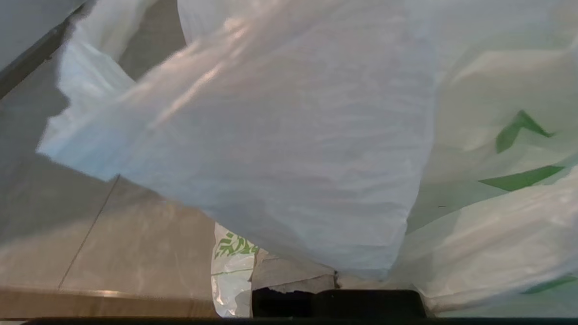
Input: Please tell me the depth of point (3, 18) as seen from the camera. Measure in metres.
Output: 1.199 m.
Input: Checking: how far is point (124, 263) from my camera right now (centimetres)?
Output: 76.3 cm.
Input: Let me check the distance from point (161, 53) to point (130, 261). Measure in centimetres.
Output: 99.8 cm.
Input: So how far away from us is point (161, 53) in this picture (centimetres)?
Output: 141.3 cm.
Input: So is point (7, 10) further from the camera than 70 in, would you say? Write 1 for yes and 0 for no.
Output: 0
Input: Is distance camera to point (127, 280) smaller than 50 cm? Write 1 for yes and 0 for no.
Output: 0
